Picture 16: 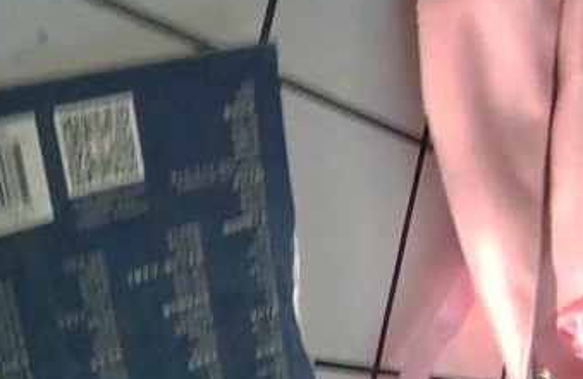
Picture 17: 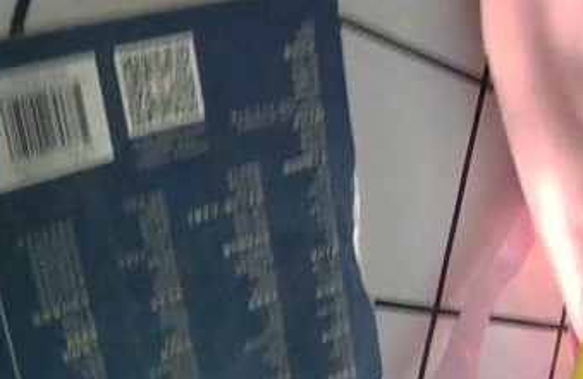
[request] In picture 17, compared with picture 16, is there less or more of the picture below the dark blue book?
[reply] more
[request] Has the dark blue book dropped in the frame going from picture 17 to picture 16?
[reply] yes
